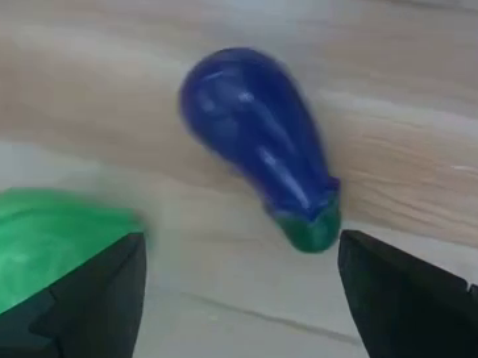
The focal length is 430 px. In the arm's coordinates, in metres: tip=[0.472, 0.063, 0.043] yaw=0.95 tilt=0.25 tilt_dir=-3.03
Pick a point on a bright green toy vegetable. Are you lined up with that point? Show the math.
Bright green toy vegetable: at (30, 250)
Where the gripper would land: (254, 200)
Error right in the picture ≈ -0.065 m
Error up in the picture ≈ -0.009 m
Picture right, in the arm's axes = (cos(yaw), sin(yaw)) = (cos(0.95), sin(0.95)) = (0.582, 0.813)
Picture up, in the arm's axes = (-sin(yaw), cos(yaw)) = (-0.813, 0.582)
Move = error right · picture right + error up · picture up = -0.065 · (0.582, 0.813) + (-0.009) · (-0.813, 0.582) = (-0.031, -0.058) m
Target = tip + move = (0.472, 0.063) + (-0.031, -0.058) = (0.441, 0.005) m
Length of the move = √((-0.031)² + (-0.058)²) = 0.066 m
Lined up (within 0.02 m)? 0.066 ≥ 0.02, so no
